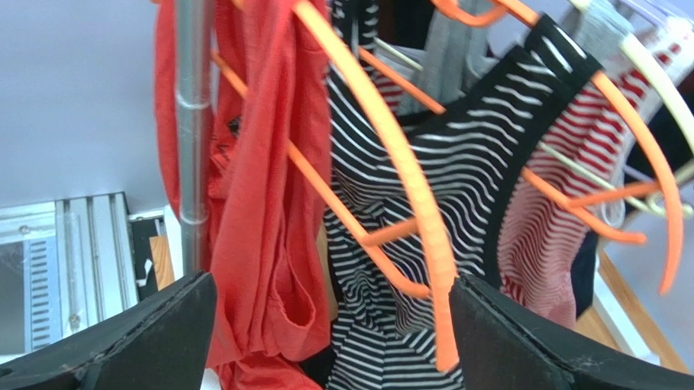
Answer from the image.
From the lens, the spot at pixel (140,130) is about 64.0 centimetres away.
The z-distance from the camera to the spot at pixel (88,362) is 7.5 centimetres.
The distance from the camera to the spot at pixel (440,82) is 38.8 centimetres.
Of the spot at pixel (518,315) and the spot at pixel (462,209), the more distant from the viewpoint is the spot at pixel (462,209).
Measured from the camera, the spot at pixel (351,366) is 55.8 centimetres away.
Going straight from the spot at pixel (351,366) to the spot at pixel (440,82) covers 33.9 centimetres.
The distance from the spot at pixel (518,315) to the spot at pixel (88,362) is 8.1 centimetres.
